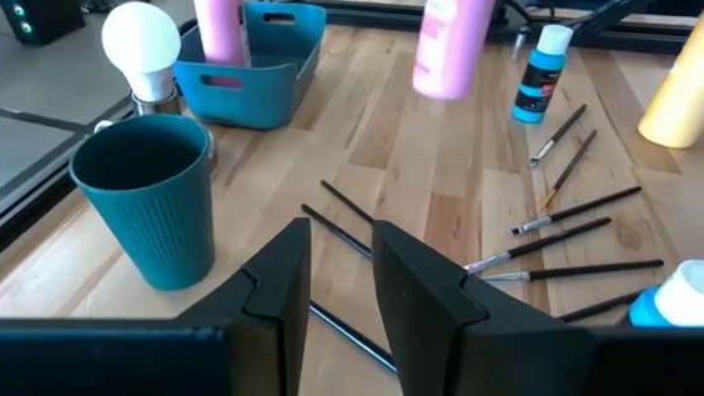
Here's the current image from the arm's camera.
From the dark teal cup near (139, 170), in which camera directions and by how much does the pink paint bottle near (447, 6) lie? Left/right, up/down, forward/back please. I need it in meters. 0.220 m to the right / 0.119 m up / 0.007 m forward
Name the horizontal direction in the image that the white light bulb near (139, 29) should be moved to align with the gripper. right
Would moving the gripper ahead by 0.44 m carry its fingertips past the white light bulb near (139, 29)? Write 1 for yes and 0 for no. 1
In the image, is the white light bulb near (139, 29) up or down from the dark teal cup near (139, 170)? up
